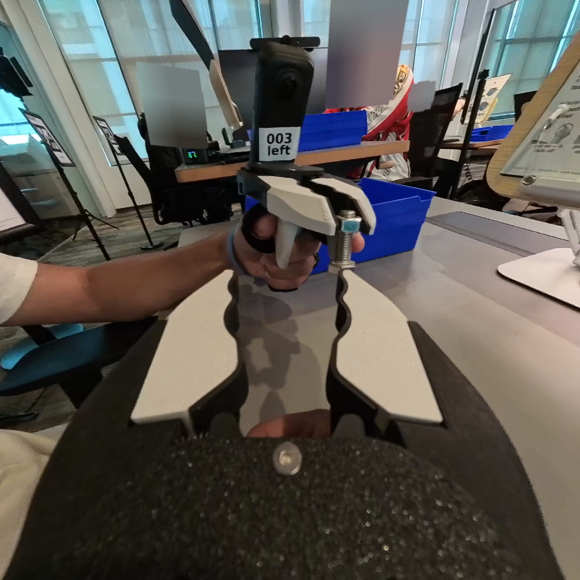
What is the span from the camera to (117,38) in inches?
137.72

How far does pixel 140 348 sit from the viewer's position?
7.8cm

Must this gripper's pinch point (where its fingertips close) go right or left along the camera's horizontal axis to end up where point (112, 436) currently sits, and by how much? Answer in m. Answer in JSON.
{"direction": "left", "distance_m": 0.041}

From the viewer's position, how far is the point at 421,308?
315 mm

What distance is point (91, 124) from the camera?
3825 mm

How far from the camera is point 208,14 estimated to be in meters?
3.60

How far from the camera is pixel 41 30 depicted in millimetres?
3181

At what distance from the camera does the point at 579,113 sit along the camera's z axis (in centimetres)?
26.8

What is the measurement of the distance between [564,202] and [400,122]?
1126 millimetres

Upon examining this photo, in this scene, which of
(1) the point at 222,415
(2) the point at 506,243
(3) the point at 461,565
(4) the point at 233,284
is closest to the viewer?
(3) the point at 461,565

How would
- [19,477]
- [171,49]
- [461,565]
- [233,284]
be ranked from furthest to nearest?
[171,49] > [19,477] > [233,284] > [461,565]

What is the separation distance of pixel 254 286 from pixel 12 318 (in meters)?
0.30

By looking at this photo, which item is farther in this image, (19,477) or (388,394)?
(19,477)

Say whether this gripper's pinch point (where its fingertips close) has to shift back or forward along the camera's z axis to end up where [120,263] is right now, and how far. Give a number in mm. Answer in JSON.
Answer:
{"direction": "forward", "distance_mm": 204}

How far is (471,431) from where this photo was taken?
0.06m

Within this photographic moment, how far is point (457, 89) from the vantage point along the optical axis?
120.2cm

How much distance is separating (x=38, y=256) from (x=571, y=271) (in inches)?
165.93

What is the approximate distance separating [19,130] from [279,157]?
17.410 ft

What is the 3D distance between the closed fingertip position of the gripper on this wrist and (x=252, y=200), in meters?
0.40

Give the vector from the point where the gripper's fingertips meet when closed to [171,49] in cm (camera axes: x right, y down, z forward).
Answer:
(-179.6, -363.5, 355.2)

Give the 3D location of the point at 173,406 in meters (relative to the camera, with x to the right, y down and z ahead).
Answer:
(-0.030, 0.030, 0.062)

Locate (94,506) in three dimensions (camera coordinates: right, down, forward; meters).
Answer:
(-0.037, 0.040, 0.045)

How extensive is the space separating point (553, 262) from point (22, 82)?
4185 millimetres

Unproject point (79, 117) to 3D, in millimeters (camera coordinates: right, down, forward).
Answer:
(-3202, -2622, 3708)

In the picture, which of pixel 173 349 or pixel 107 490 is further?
pixel 173 349

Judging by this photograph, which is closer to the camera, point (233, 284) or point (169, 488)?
point (169, 488)

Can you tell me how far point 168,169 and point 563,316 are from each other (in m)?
2.12
